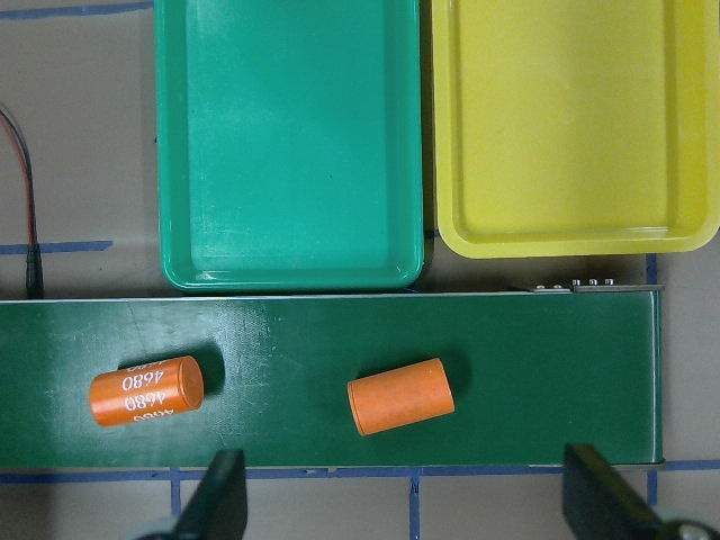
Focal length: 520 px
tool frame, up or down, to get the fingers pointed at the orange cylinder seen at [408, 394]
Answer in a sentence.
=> Go down.
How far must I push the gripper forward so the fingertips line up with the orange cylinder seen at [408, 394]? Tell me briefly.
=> Around 10.4 inches forward.
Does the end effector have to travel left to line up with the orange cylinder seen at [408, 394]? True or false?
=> false
